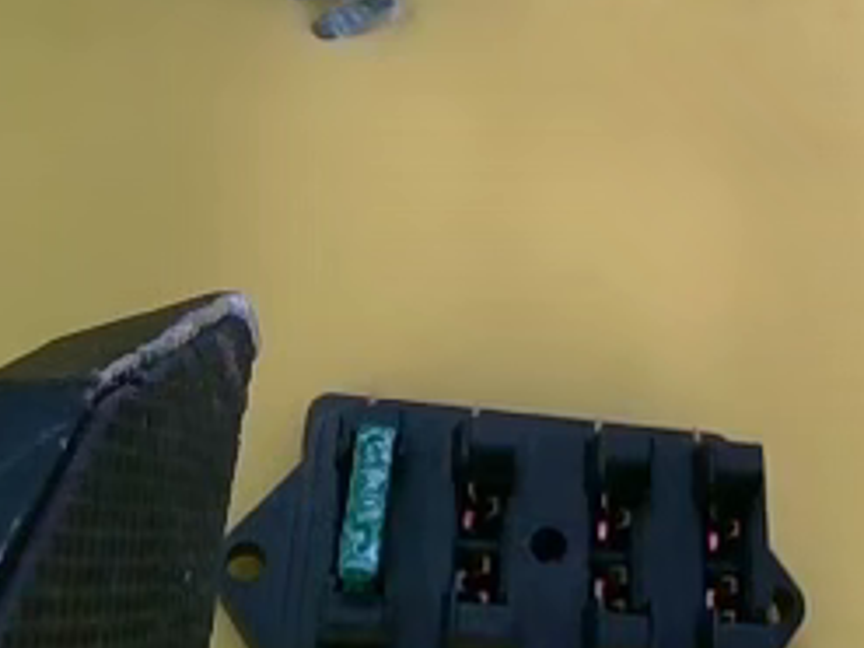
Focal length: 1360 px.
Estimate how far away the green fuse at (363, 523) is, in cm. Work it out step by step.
True size: about 2.0 cm
Edges: (355, 594), (375, 427)
Apparent size = sqrt((375 - 355)^2 + (594 - 427)^2) = 168 px
Depth = focal length * true size / apparent size = 1360 * 2.0 / 168 = 16.2 cm
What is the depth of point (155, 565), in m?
0.082
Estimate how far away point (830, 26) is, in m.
0.256
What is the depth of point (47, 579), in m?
0.066
